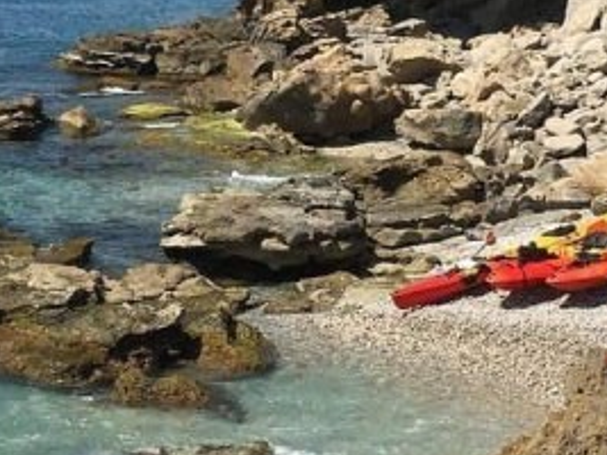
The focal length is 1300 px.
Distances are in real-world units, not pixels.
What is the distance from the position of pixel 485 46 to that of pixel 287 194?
56.1ft

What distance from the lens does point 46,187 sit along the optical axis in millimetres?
35704

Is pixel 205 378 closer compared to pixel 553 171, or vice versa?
pixel 205 378

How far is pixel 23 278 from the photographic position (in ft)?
80.5

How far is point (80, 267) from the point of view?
89.0ft

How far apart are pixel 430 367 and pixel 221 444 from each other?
4.07 meters

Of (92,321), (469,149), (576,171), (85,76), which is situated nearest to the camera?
(92,321)

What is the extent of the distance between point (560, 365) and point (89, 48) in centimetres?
4248

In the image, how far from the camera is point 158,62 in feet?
191

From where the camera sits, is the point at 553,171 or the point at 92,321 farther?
the point at 553,171

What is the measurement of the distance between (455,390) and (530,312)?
2681mm

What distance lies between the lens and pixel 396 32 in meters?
49.0

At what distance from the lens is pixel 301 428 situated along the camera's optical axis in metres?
19.4

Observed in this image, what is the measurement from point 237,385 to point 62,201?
1411 cm

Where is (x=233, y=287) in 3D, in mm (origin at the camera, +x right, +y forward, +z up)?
(-1358, 26028, -1188)

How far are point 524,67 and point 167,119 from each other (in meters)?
13.6

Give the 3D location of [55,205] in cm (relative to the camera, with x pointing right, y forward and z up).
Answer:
(-611, 3357, 53)

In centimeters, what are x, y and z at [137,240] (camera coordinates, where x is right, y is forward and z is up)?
(-368, 3000, -28)

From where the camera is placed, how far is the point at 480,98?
3678 cm

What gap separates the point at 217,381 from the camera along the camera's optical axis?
21389 mm

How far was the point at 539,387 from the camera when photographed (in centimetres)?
1982

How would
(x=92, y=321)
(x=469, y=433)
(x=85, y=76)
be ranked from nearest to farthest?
(x=469, y=433), (x=92, y=321), (x=85, y=76)

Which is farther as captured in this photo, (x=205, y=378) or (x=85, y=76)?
(x=85, y=76)
